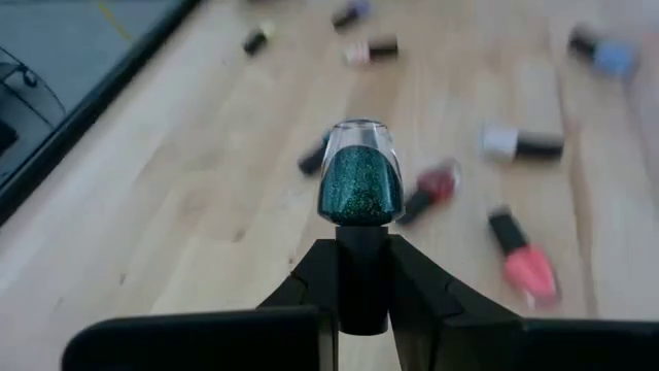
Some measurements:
### How wide is the green glitter bottle seen at (360, 197) where the fingers would close on it? Use a full sentence.
The width across the green glitter bottle seen at (360, 197) works out to 2.3 cm.

### quick check: the black cap seen at (511, 238) or the green glitter bottle seen at (360, 197) closer to cam? Use a full sentence.
In the depth comparison of the black cap seen at (511, 238) and the green glitter bottle seen at (360, 197), the closer one is the green glitter bottle.

### What is the depth value of the red nail polish bottle seen at (527, 267)? Use a full sentence.
The red nail polish bottle seen at (527, 267) appears at a camera distance of 20.5 cm.

